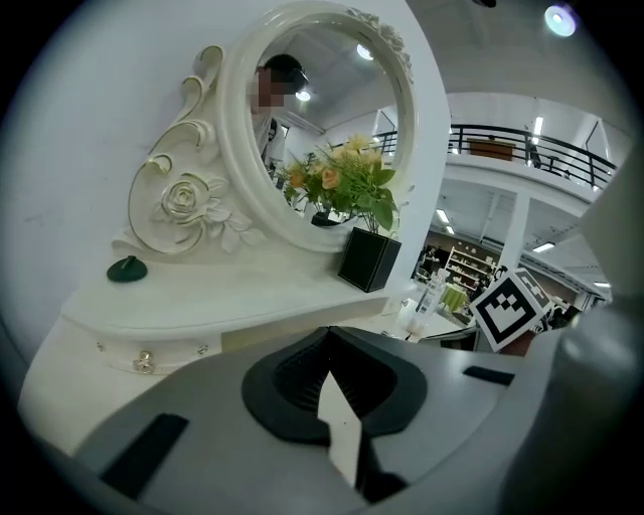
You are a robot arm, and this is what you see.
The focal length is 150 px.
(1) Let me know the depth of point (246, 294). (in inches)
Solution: 7.3 inches.
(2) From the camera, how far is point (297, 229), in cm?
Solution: 26.6 centimeters.
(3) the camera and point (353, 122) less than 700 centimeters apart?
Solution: Yes.
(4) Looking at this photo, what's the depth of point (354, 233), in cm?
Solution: 32.4 centimeters.
